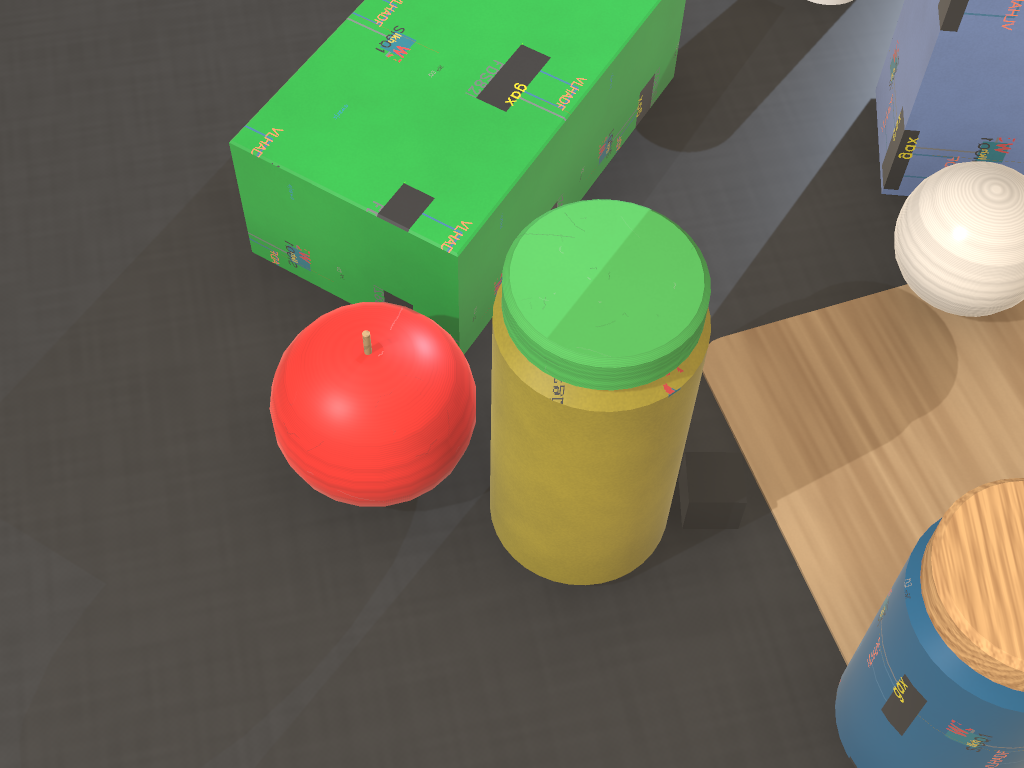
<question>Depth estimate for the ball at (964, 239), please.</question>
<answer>51.4 centimetres.</answer>
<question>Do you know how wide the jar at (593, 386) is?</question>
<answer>5.9 centimetres.</answer>
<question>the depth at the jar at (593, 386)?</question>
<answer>38.9 centimetres.</answer>
